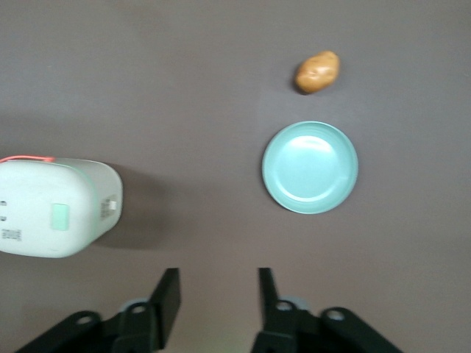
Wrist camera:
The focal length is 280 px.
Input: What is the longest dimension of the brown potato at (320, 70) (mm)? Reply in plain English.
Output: The longest side of the brown potato at (320, 70) is approximately 95 millimeters.
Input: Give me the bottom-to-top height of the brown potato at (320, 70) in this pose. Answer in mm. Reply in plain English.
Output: In this pose, the height of the brown potato at (320, 70) is 49 millimeters.
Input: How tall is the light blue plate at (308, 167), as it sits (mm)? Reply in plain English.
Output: As it sits, the light blue plate at (308, 167) is 20 millimeters tall.
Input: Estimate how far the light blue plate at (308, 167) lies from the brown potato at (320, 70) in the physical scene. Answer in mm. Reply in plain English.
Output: The direct distance between the brown potato at (320, 70) and the light blue plate at (308, 167) works out to 197 millimeters.
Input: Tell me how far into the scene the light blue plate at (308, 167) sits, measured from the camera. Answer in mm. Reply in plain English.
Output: From the viewpoint of this photo, the light blue plate at (308, 167) is 616 millimeters away.
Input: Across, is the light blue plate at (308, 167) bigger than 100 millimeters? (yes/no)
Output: Yes.
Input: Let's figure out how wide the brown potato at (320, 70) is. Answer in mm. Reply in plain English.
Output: To fit around the brown potato at (320, 70), the fingers should spread 67 millimeters.
